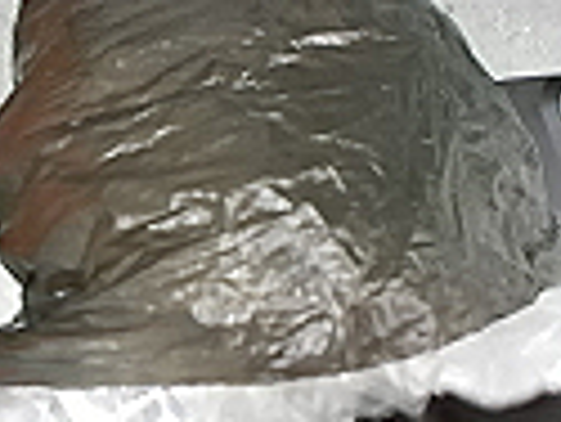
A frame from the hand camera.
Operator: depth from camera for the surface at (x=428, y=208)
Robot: 0.144 m.
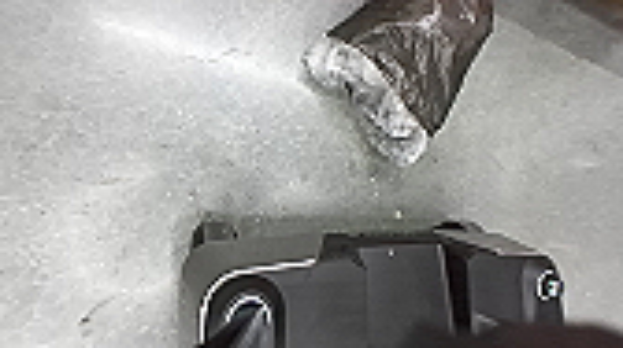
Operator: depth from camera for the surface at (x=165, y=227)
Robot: 0.666 m.
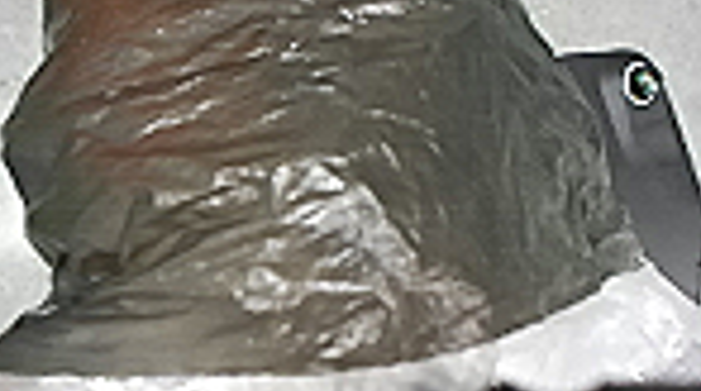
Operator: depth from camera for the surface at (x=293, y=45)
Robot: 0.150 m.
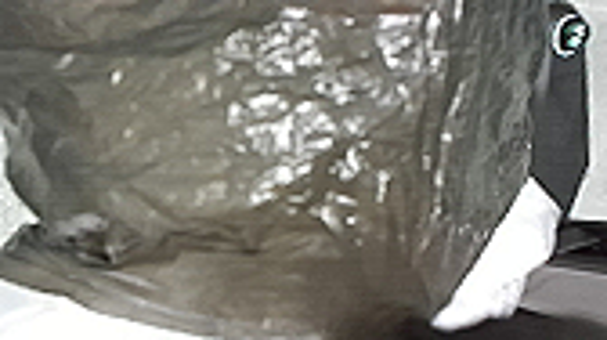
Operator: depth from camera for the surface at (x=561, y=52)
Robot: 0.488 m.
